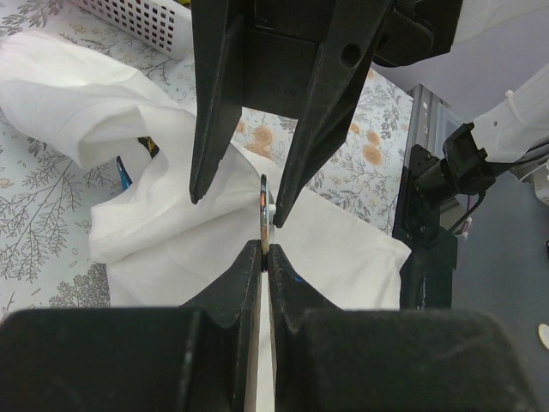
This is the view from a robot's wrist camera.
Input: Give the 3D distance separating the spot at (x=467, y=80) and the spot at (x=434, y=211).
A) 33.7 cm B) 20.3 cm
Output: A)
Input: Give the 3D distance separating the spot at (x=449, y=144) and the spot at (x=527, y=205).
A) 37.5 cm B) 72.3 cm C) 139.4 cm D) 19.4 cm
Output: A)
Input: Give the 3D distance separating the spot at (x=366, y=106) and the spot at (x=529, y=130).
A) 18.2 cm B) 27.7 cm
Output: B)
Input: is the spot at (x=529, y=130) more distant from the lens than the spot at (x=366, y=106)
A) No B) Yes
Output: A)
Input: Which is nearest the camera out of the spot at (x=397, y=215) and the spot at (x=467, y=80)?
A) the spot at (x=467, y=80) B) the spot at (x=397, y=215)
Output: B)
